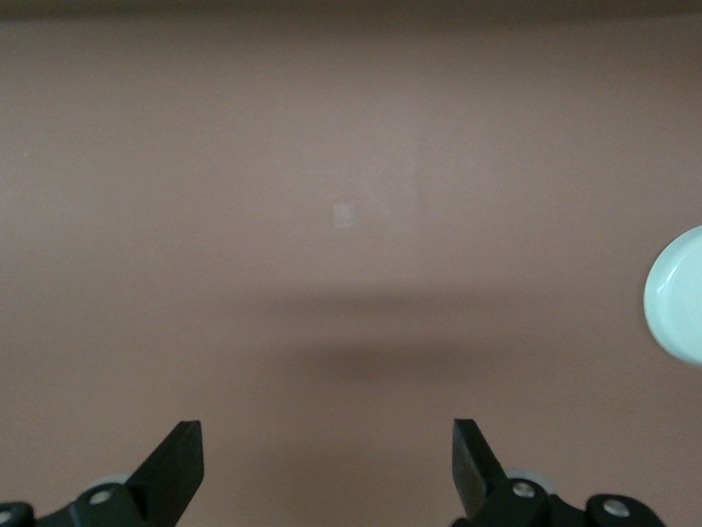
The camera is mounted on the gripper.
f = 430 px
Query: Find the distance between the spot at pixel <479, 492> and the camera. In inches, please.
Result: 4.6
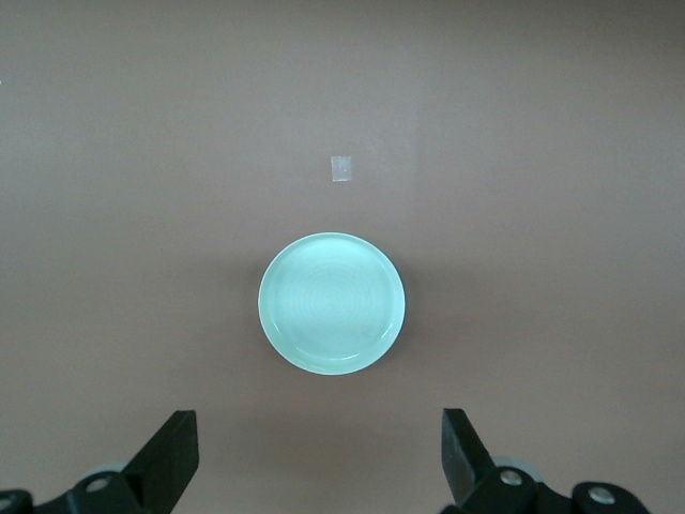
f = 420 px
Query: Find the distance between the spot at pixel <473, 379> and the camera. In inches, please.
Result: 21.8
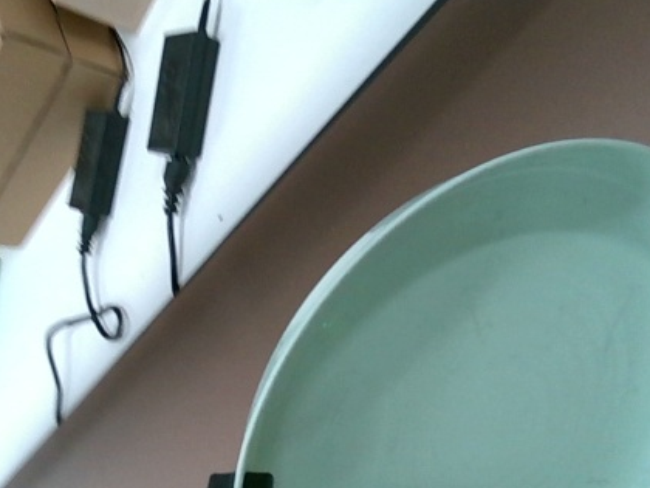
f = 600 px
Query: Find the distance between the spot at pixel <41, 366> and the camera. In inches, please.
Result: 26.0
